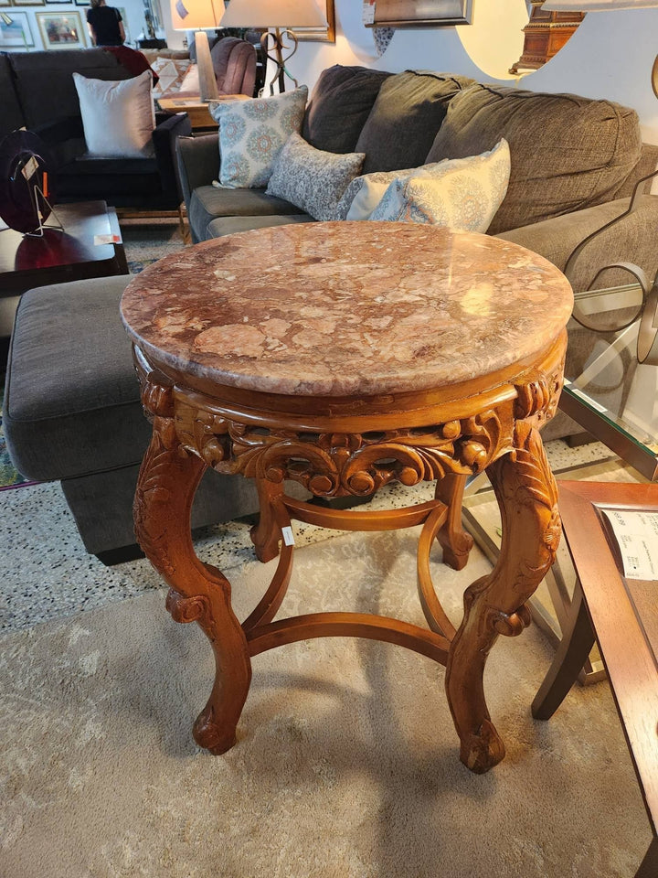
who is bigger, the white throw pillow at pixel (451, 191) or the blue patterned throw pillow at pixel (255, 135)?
The blue patterned throw pillow
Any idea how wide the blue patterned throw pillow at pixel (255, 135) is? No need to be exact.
About 0.4 m
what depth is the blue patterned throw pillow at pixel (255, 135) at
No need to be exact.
About 3.5 m
